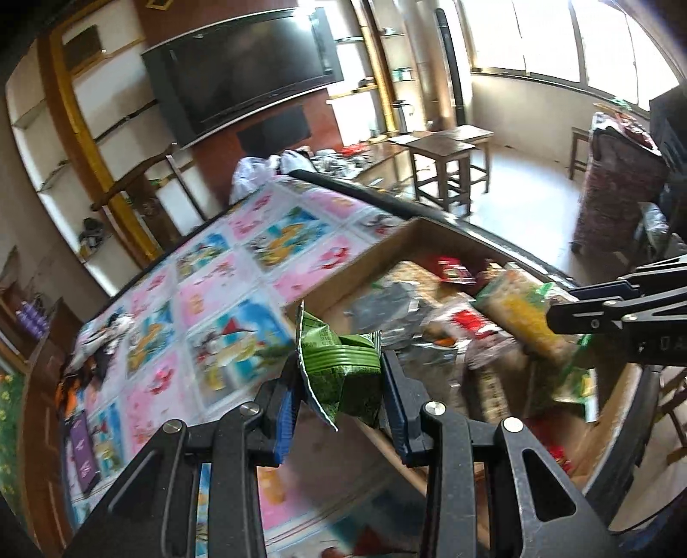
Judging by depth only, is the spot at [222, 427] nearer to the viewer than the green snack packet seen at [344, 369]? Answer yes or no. Yes.
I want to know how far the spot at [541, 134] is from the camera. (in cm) Maybe 177.2 centimetres.
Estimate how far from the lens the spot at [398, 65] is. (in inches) 67.4 inches.
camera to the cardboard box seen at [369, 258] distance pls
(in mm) About 294 millimetres from the camera.
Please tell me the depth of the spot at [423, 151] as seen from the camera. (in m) Roughly 1.325 metres.
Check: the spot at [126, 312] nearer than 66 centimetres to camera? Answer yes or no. Yes.
